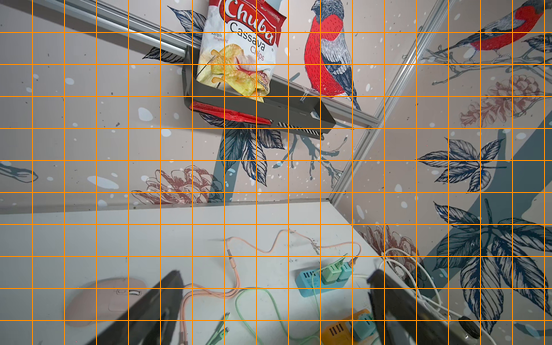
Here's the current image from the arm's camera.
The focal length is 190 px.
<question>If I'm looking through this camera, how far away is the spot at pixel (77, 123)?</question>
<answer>It's about 0.42 m away.</answer>
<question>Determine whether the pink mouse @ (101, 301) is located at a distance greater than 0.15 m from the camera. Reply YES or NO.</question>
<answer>YES.</answer>
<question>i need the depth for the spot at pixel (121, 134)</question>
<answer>About 0.47 m.</answer>
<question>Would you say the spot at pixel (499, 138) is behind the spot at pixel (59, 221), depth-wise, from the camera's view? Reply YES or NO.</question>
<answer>YES.</answer>
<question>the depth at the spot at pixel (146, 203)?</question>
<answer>About 0.58 m from the camera.</answer>
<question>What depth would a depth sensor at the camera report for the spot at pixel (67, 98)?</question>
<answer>Maybe 0.40 m.</answer>
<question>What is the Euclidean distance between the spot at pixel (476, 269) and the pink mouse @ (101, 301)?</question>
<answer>About 0.95 m, straight-line.</answer>
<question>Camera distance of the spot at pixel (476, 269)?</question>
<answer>Maybe 0.59 m.</answer>
